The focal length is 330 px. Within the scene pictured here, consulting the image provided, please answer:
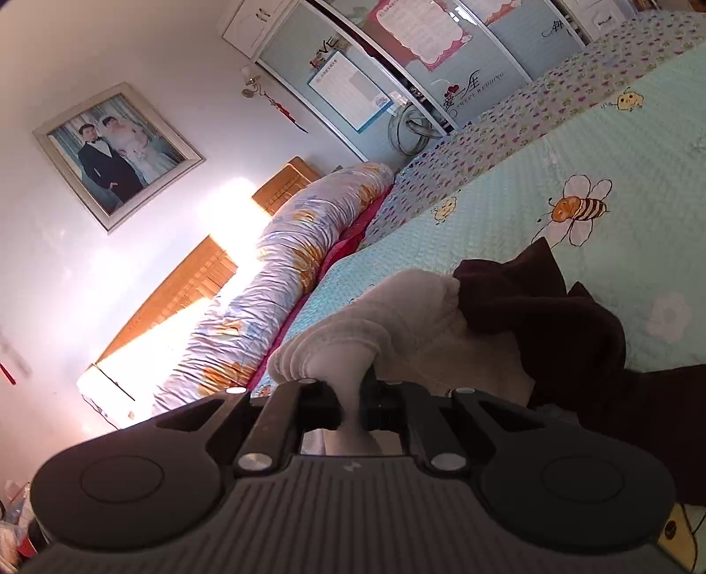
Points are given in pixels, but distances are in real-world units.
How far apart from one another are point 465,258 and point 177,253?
53.86 inches

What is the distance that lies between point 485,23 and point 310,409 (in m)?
2.46

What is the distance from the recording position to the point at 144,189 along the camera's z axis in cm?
140.8

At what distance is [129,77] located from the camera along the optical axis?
144.9cm

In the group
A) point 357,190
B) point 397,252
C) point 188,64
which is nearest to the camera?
point 397,252

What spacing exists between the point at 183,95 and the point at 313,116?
3.605ft

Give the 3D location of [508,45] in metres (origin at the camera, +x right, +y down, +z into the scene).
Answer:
(1.035, -1.633, 1.558)

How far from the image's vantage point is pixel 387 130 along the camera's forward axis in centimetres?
239.8

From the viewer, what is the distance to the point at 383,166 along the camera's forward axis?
5.439 feet

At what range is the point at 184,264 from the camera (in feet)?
4.31

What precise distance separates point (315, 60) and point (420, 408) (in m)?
2.78

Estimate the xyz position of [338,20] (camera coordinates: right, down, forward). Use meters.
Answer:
(-0.118, -1.996, 1.830)

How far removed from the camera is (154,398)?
77.5 centimetres

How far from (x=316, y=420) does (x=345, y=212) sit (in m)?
1.33

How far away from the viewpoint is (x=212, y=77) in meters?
1.93

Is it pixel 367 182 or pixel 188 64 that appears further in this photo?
pixel 188 64

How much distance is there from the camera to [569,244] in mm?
378

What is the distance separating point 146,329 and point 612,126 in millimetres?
1593

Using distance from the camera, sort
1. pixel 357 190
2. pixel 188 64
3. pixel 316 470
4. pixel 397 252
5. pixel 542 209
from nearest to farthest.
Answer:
pixel 316 470
pixel 542 209
pixel 397 252
pixel 357 190
pixel 188 64

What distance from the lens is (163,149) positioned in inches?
60.41

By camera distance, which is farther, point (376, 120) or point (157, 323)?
point (376, 120)

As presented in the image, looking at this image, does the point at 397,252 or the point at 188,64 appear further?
the point at 188,64

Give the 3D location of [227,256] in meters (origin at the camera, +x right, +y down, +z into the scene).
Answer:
(-0.593, -0.152, 1.451)
